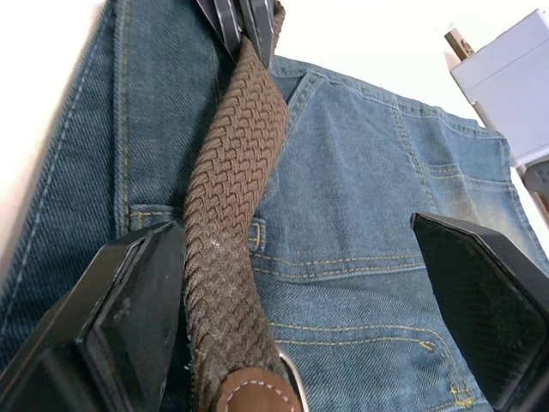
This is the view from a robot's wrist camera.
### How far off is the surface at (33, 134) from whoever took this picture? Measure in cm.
It's roughly 11 cm from the lens.

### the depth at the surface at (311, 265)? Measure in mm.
The camera is 152 mm from the surface at (311, 265).

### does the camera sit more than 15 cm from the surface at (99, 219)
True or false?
False.

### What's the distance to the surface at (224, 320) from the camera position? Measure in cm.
Approximately 9 cm.

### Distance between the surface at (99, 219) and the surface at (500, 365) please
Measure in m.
approx 0.11 m

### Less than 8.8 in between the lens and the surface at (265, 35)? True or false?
True.

